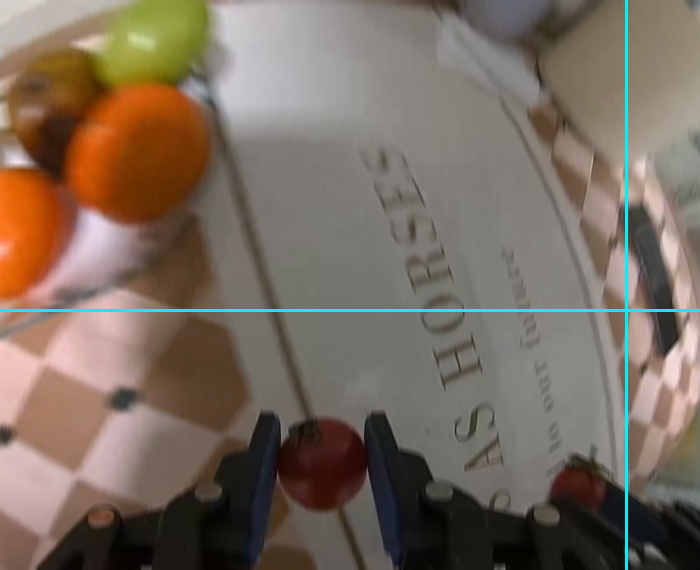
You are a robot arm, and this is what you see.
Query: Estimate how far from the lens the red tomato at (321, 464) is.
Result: about 10.2 cm
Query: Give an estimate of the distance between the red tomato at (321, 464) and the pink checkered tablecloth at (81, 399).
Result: about 13.2 cm
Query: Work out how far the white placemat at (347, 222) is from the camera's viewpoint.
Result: about 20.2 cm
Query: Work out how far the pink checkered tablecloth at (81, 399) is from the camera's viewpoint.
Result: about 13.8 cm
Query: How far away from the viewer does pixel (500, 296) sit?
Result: about 22.2 cm
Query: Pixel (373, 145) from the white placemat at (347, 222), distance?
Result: about 6.1 cm
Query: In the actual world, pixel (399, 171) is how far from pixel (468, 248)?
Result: about 6.5 cm
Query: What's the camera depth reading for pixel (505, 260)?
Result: about 23.0 cm
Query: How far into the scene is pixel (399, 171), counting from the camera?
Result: about 22.1 cm
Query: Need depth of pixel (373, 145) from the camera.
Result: about 22.1 cm
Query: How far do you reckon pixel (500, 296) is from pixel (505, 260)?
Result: about 2.7 cm
